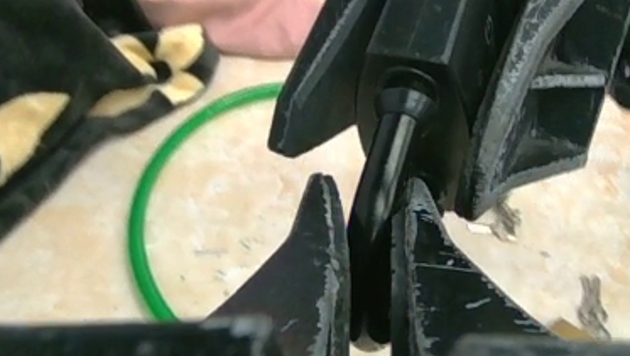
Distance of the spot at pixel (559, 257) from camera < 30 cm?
no
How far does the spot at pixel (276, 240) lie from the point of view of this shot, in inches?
Approximately 22.7 in.
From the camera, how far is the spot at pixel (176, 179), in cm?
Maybe 61.3 cm.
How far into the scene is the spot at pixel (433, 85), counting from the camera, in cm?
13.3 cm or so.
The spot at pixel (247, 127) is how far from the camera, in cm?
The spot at pixel (247, 127) sits about 65.8 cm away.
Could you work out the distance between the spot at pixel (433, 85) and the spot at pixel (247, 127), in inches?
20.9 in or so.
